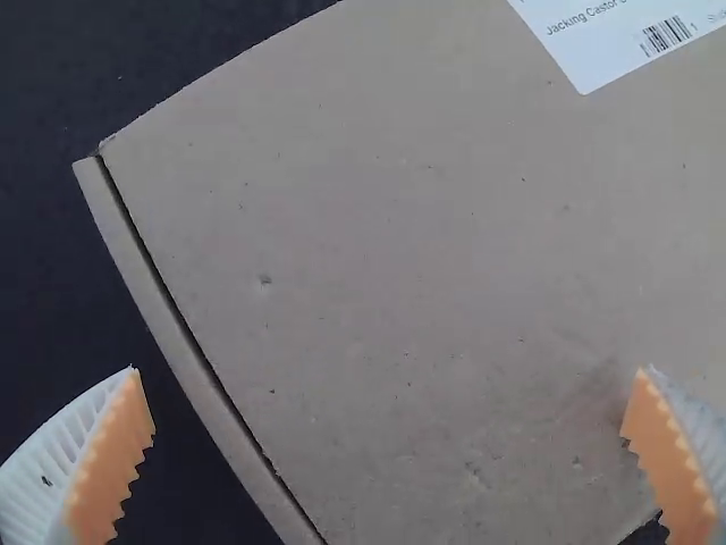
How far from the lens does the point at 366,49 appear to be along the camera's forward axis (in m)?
0.128

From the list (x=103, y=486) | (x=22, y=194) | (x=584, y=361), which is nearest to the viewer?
(x=103, y=486)

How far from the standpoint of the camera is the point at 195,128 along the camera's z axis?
123 millimetres

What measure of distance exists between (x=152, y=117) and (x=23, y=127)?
13.8cm

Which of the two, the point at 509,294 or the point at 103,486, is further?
the point at 509,294

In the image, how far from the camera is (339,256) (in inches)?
4.82

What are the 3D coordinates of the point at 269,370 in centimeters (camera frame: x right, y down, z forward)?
(-2.3, 1.7, 11.8)

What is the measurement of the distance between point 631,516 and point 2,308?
0.735 feet

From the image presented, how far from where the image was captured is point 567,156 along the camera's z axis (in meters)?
0.128

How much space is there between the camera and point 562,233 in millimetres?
126

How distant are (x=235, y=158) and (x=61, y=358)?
0.417 feet

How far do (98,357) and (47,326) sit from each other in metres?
0.026

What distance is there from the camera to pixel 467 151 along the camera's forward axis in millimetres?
127

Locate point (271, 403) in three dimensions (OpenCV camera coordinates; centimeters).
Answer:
(-2.3, 2.3, 11.7)

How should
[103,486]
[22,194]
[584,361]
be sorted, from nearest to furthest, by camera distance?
[103,486] < [584,361] < [22,194]

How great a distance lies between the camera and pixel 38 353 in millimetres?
198

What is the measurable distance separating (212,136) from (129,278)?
0.034 metres

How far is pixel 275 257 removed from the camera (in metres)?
0.121

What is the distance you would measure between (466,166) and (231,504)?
137 mm

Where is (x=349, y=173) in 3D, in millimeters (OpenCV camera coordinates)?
(-8, -22, 125)

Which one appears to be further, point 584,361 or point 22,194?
point 22,194

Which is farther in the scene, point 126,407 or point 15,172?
point 15,172

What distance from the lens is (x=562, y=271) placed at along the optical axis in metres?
0.125
